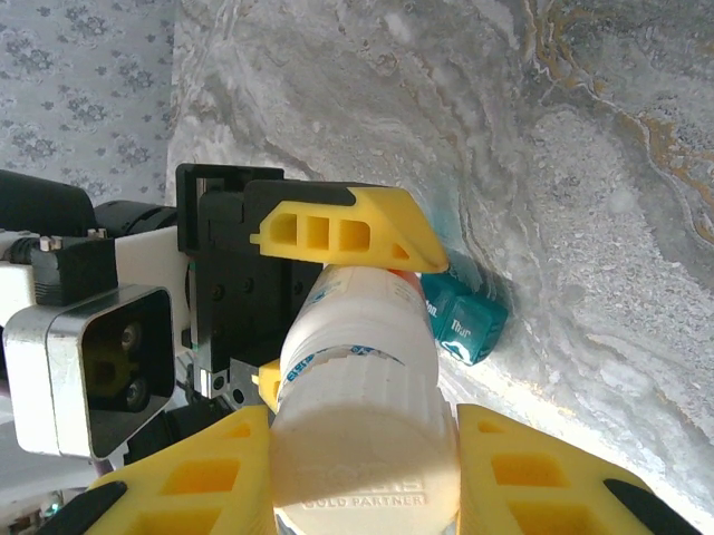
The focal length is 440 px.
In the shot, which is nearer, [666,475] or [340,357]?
[340,357]

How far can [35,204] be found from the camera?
18.0cm

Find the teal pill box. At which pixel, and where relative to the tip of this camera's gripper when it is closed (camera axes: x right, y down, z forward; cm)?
(463, 318), offset (6.4, -0.4, 17.7)

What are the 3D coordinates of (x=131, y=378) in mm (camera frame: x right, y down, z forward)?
(-68, 33, 129)

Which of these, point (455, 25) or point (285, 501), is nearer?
point (285, 501)

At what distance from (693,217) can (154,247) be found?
0.235m

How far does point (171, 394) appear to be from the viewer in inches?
5.82

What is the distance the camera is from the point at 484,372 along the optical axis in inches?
11.43

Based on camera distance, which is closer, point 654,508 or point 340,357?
point 654,508

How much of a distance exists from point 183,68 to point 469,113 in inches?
18.69

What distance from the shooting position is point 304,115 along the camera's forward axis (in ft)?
1.337

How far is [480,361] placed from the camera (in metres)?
0.274

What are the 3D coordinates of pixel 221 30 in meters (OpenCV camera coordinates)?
(-0.161, -0.279, 0.508)

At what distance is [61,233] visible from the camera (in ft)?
0.612

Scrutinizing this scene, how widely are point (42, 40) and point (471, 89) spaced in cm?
59.3

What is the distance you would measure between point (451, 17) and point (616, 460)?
11.23 inches

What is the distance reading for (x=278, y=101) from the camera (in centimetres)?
43.6

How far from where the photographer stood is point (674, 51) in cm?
20.0
